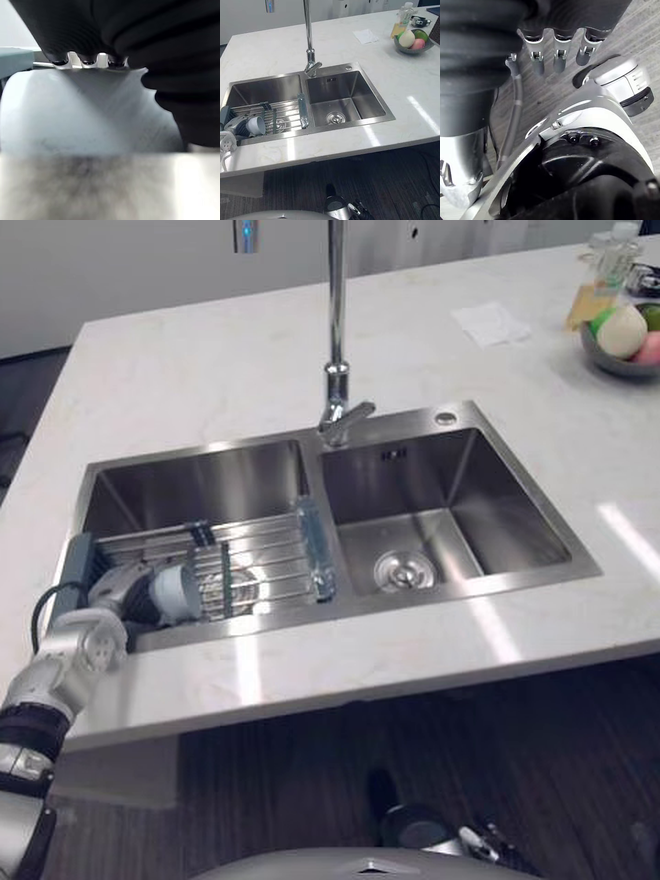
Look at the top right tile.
**Question:** In this picture, how far from the camera is the spot at pixel column 514, row 40?
[1] 0.066 metres [2] 0.026 metres [3] 0.042 metres [4] 0.106 metres
**Answer:** [1] 0.066 metres

**Question:** Does the gap between the lens and the spot at pixel column 615, row 189 exceed 0.04 metres?
[1] Yes [2] No
**Answer:** [1] Yes

**Question:** distance from camera to the spot at pixel column 466, row 98?
[1] 0.061 metres [2] 0.034 metres
**Answer:** [1] 0.061 metres

**Question:** How far does the camera sit from the spot at pixel column 635, row 201?
[1] 0.058 metres [2] 0.263 metres [3] 0.027 metres [4] 0.123 metres
**Answer:** [1] 0.058 metres

**Question:** Report the depth value at the spot at pixel column 618, row 158.
[1] 0.075 metres [2] 0.108 metres
**Answer:** [2] 0.108 metres

